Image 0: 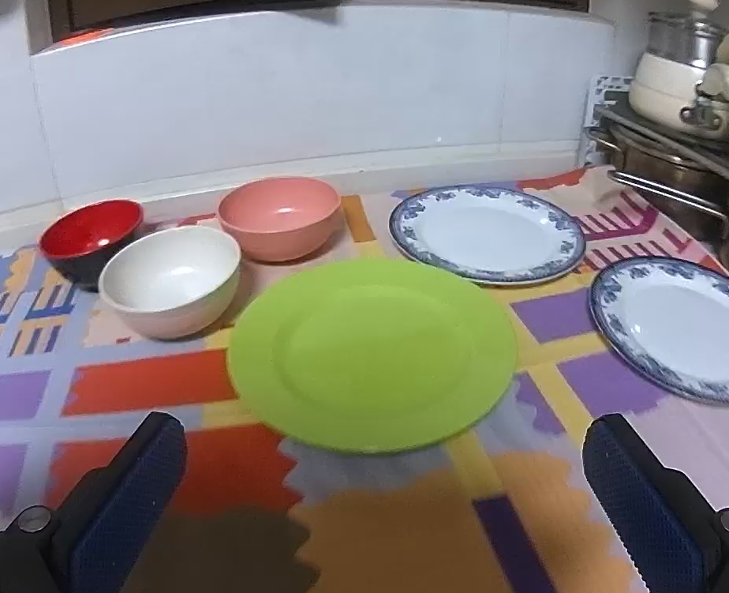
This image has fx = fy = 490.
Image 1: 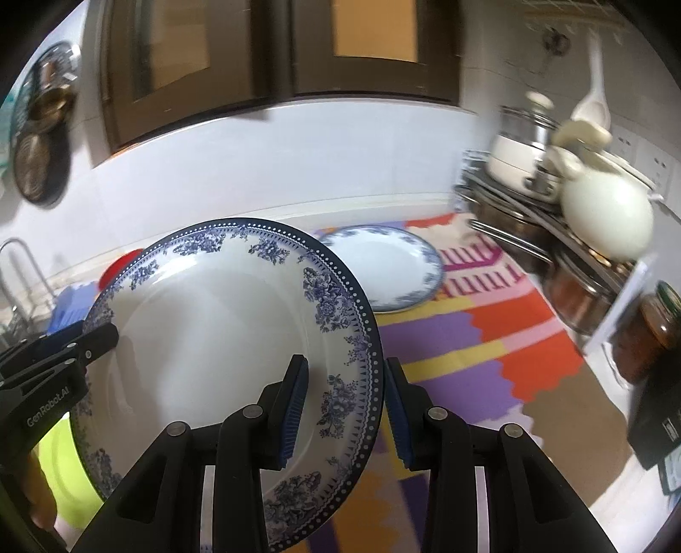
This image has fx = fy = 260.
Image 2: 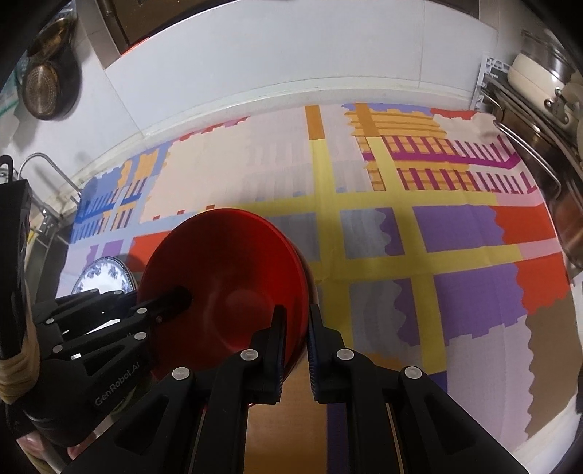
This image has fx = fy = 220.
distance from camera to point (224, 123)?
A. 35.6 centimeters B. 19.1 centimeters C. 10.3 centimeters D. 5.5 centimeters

A

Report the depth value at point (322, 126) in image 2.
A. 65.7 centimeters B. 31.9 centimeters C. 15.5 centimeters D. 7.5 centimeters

B

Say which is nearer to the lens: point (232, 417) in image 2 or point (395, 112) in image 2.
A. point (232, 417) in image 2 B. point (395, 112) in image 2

A

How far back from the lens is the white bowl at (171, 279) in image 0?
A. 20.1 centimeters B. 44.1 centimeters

B

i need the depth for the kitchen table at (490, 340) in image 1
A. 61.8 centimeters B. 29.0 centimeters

B

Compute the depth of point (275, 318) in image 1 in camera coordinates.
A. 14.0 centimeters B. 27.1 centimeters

A

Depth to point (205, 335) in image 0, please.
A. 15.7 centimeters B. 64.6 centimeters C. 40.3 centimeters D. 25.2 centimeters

C

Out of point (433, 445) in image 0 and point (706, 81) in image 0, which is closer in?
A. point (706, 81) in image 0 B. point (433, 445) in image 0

B

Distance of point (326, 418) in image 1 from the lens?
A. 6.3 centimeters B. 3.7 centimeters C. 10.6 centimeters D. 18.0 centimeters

C

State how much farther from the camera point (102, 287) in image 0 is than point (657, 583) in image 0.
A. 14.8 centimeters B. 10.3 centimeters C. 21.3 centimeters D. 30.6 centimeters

D

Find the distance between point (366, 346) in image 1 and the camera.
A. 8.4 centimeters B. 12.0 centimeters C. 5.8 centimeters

B

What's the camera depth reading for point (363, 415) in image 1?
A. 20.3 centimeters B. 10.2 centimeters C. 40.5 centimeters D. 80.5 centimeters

B

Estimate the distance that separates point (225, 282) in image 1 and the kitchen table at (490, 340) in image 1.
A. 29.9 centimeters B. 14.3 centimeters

A

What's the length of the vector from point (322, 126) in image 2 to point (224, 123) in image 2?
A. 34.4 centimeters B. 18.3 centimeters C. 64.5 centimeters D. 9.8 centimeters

B

